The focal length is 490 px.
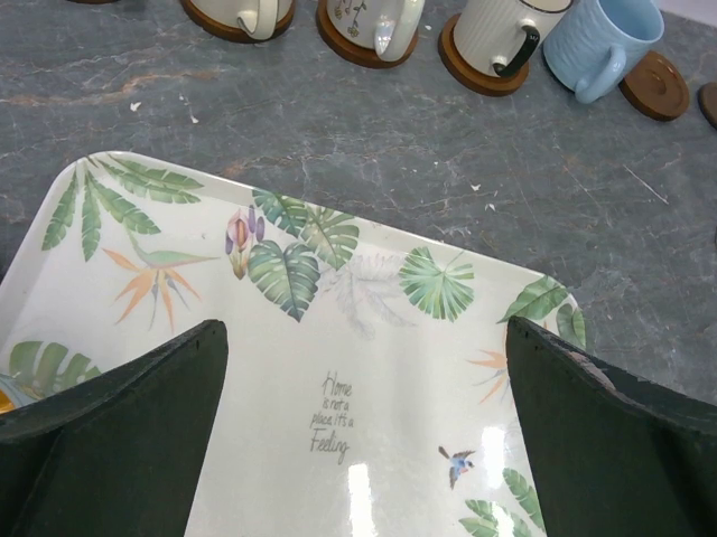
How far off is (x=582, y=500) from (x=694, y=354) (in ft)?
1.61

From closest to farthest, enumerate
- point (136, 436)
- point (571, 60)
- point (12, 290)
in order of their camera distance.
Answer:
point (136, 436) < point (12, 290) < point (571, 60)

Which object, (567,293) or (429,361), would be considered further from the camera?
(567,293)

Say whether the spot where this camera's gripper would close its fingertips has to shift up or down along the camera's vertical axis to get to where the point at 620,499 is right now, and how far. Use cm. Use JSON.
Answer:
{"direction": "down", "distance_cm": 2.0}

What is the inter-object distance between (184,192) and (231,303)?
0.324ft

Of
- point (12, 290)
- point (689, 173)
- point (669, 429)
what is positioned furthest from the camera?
point (689, 173)

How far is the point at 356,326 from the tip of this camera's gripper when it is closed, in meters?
0.24

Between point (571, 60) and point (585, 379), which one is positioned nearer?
point (585, 379)

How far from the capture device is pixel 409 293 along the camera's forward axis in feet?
1.34

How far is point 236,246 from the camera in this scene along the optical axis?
0.38 meters

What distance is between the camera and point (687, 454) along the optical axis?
0.207ft

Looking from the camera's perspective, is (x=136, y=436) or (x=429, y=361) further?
(x=429, y=361)

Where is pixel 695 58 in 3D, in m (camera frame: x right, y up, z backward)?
(0.483, 0.302, -0.676)

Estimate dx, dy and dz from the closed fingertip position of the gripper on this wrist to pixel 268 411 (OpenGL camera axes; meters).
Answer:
(-0.065, -0.082, -0.194)

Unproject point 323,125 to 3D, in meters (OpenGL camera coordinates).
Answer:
(-0.033, 0.133, -0.451)

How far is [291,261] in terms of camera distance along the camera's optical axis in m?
0.39

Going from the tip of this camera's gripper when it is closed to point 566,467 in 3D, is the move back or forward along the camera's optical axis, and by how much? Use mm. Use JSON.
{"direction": "back", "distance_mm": 46}

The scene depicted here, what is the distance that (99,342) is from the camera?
33.0 cm

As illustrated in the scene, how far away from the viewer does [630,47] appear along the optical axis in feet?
1.63

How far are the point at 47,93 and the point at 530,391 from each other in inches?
16.87

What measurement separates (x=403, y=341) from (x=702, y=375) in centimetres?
32.6

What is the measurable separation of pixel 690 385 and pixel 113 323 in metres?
0.52

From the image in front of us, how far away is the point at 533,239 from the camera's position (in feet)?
1.56

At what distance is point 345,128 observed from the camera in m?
0.46

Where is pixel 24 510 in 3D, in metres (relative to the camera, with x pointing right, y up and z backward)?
(-0.044, -0.032, -0.064)

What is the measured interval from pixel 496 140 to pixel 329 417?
33.5 cm

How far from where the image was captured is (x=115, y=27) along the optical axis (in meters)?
0.43
